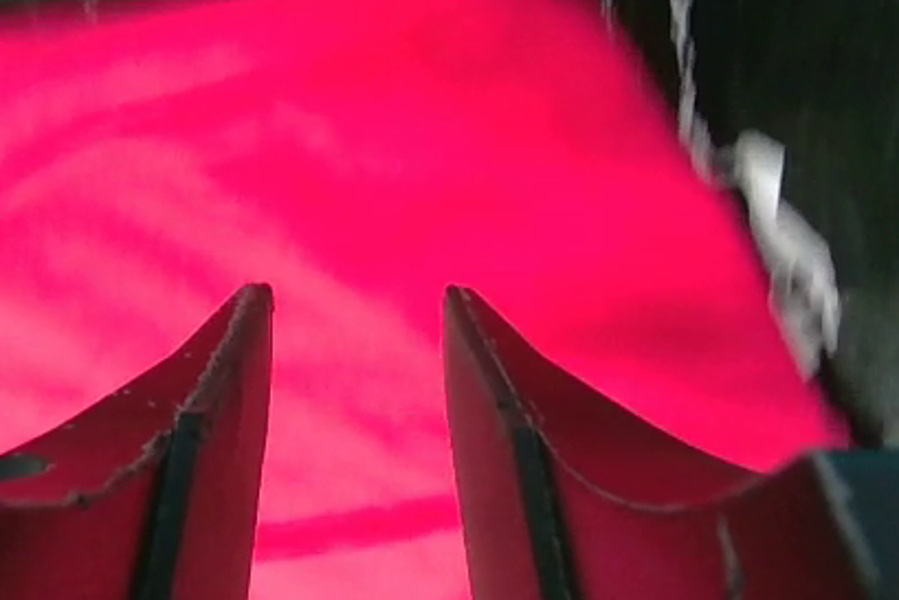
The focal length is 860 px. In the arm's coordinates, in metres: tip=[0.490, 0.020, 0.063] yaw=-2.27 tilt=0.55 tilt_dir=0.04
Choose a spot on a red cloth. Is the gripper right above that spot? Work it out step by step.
Red cloth: at (36, 194)
Going straight down, the gripper lands at: (437, 191)
Gap right in the image ~ -0.107 m
Gap up in the image ~ -0.017 m
Image right, in the arm's axes = (cos(yaw), sin(yaw)) = (cos(-2.27), sin(-2.27)) = (-0.644, -0.765)
Image up, in the arm's axes = (-sin(yaw), cos(yaw)) = (0.765, -0.644)
Move = gap right * image right + gap up * image up = -0.107 * (-0.644, -0.765) + (-0.017) * (0.765, -0.644) = (0.056, 0.093) m
New position = tip + move = (0.490, 0.020) + (0.056, 0.093) = (0.546, 0.113) m
Length of the move = sqrt(0.056**2 + 0.093**2) = 0.109 m
Lined up (within 0.02 m)? 0.109 >= 0.02, so no
